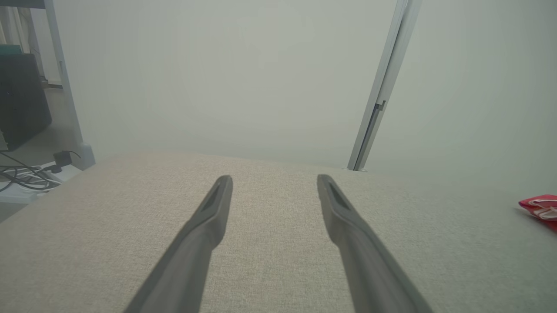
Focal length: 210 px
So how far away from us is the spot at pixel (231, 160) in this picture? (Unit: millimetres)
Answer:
471
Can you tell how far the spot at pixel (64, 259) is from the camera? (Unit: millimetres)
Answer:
218
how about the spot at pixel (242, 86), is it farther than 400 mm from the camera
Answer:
yes
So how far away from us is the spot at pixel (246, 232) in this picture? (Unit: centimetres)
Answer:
27.8
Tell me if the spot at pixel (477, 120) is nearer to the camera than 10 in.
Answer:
no
